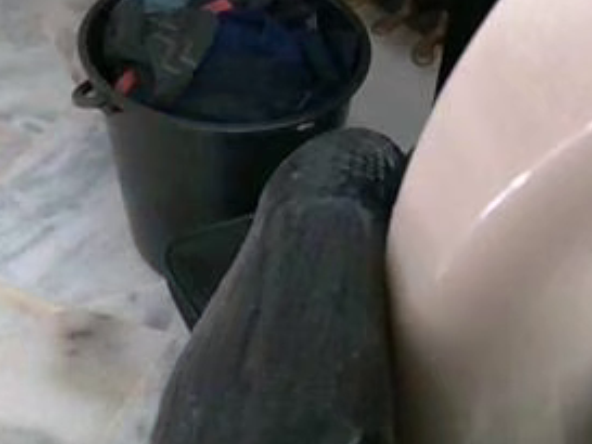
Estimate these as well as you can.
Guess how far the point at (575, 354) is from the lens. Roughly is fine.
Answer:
0.06m or so.
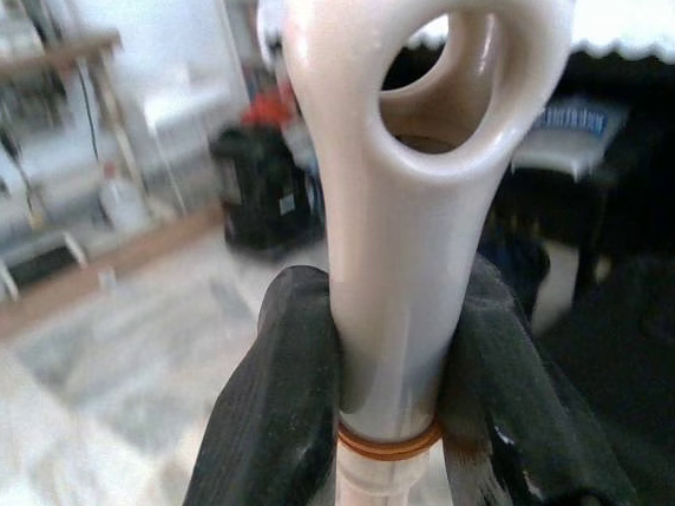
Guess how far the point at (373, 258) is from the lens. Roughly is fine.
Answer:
0.06m or so.
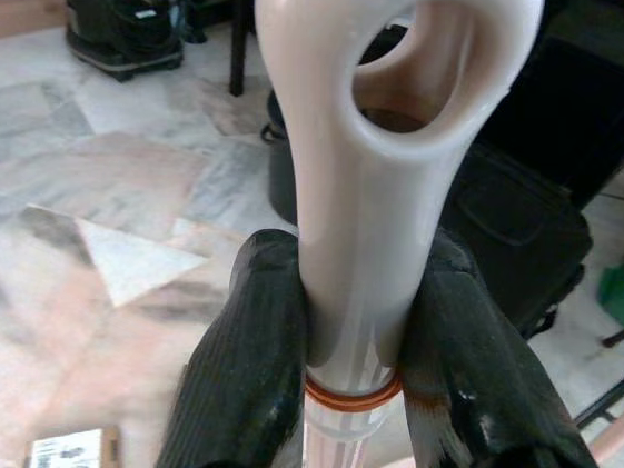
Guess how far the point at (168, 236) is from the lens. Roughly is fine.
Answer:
1.05m or so.
